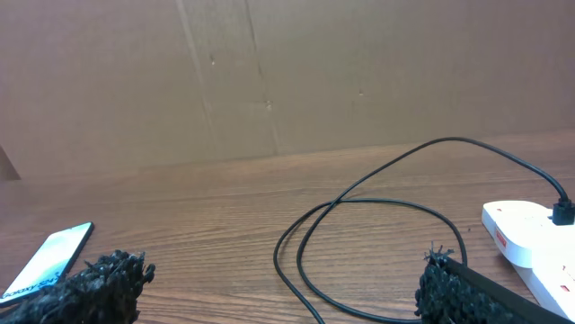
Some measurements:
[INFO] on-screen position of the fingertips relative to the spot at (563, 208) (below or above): Below.
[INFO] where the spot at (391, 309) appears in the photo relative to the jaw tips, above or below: Below.
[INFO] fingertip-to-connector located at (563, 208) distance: 286 mm.
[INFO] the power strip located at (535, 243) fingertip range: 277 mm.
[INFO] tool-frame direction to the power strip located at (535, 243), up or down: Down.
